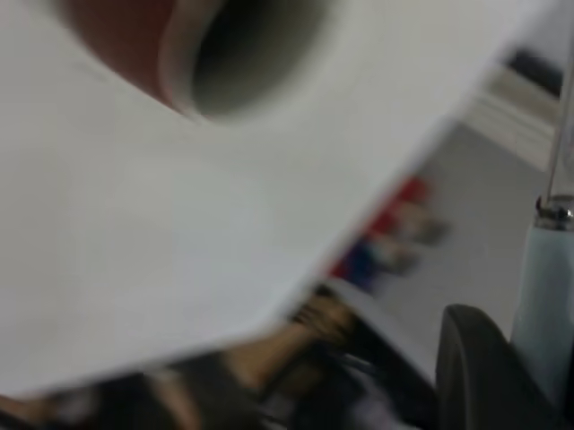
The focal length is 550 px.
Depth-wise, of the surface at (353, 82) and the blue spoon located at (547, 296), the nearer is the blue spoon located at (547, 296).
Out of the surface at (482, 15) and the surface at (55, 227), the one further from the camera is the surface at (482, 15).
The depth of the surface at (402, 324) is 1596 millimeters.
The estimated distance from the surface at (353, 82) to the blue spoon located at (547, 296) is 418 millimeters.
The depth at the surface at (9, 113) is 266 millimeters.
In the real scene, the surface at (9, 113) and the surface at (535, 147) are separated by 1166 millimeters, point to point.
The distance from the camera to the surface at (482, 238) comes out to 1492 millimeters.
